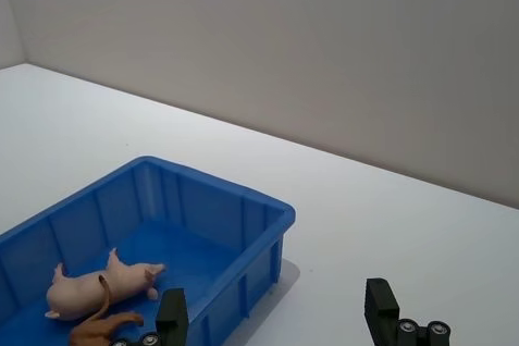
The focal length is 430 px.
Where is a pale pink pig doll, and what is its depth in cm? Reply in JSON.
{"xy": [73, 297], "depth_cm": 32.6}
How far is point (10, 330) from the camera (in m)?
0.334
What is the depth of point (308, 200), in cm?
49.4
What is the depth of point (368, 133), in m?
0.549
